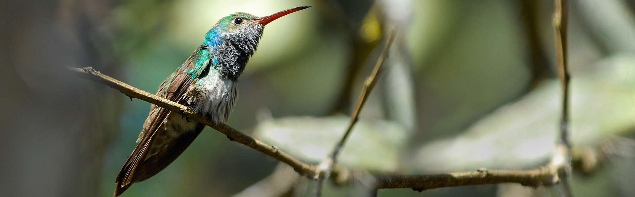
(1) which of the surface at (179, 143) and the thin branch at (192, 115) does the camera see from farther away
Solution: surface at (179, 143)
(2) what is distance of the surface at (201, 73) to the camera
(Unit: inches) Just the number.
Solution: 7.9
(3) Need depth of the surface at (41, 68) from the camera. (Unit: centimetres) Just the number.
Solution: 19.1
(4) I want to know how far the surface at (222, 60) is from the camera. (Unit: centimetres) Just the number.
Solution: 20.2
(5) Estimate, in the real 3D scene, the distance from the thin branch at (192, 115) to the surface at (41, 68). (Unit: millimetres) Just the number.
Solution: 68
